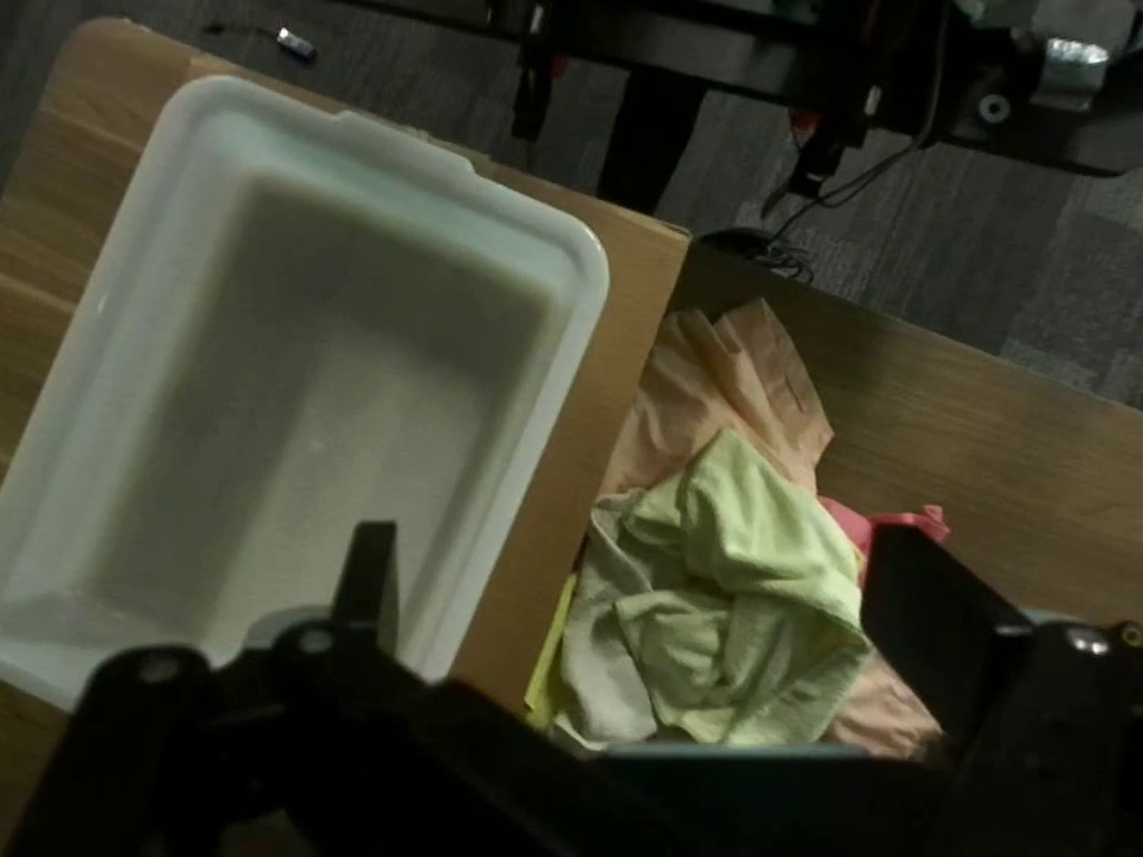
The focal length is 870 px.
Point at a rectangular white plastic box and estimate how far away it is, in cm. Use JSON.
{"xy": [300, 418], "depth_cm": 57.4}
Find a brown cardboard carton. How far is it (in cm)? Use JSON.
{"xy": [591, 399], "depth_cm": 56.5}
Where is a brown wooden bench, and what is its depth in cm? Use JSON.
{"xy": [1004, 476], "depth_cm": 80.7}
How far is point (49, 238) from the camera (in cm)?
86.6
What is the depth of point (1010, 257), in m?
1.519
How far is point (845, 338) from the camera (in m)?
0.819
